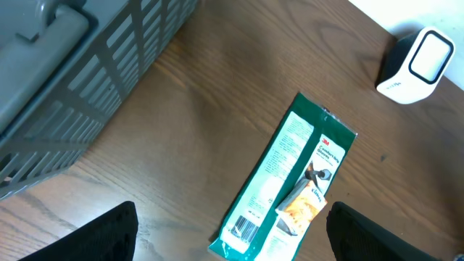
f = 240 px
How wide should I open the fingers to get around the barcode?
0.037 m wide.
